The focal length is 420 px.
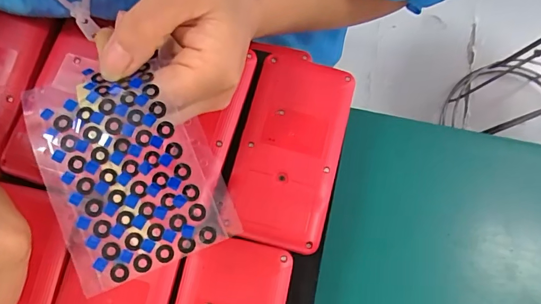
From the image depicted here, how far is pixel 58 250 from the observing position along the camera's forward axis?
0.793 feet

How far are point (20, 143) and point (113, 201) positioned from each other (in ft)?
0.38

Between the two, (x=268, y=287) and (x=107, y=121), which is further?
(x=268, y=287)

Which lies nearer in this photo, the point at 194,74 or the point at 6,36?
the point at 194,74

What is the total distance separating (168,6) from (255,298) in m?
0.16

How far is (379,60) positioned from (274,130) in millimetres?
937

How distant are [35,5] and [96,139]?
12.1 centimetres

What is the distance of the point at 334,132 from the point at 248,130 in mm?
55

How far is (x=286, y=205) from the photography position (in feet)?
0.81

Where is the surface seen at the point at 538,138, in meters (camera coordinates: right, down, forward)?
(0.753, -0.039, 1.173)

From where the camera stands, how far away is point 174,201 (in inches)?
7.16

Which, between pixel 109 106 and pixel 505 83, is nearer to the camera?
pixel 109 106

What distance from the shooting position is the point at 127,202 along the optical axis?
0.18 metres

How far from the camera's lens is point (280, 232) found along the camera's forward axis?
0.24m

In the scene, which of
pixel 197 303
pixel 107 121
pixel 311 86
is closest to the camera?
pixel 107 121

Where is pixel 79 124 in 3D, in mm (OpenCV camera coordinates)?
(-84, -12, 183)

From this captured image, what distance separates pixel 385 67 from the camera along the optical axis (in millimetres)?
1144

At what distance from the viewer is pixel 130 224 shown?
17.9cm

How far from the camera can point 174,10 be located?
0.20 m

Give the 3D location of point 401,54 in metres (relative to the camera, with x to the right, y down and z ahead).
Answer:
(0.367, -0.271, 1.162)

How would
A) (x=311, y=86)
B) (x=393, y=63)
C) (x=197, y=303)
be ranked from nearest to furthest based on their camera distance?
(x=197, y=303) < (x=311, y=86) < (x=393, y=63)

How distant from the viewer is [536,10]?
143.9 centimetres

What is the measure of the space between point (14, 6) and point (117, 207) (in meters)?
0.16
